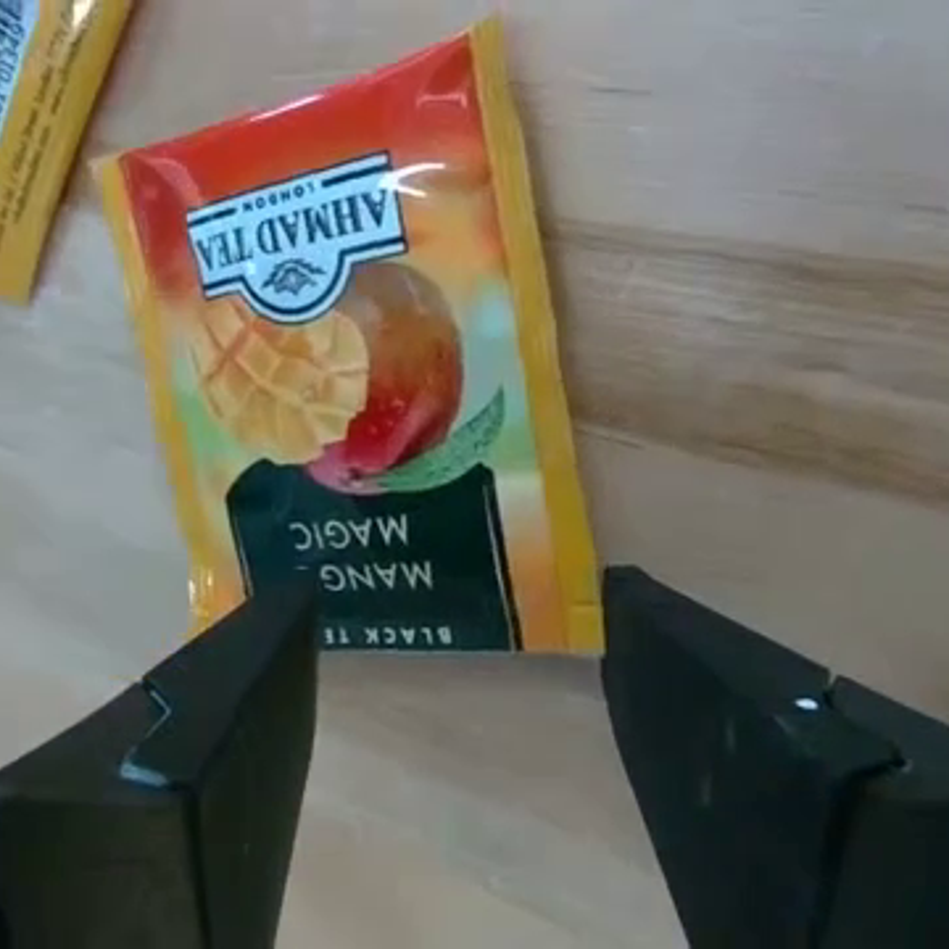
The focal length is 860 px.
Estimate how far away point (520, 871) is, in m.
0.126
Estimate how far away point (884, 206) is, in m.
0.086
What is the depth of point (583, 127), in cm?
9.7
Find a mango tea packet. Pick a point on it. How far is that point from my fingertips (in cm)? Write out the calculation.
Where the fingertips would meet: pixel (475, 613), depth ≈ 10.9 cm
Mango tea packet: pixel (357, 383), depth ≈ 11.4 cm
Forward = object depth - fingertip depth = 11.4 - 10.9 = 0.5 cm
Right of the fingertips ≈ -1.5 cm
Down from the fingertips ≈ -3.0 cm
Total distance = √(forward² + right² + down²) = √(0.5² + (-1.5)² + (-3.0)²) = 3.4 cm
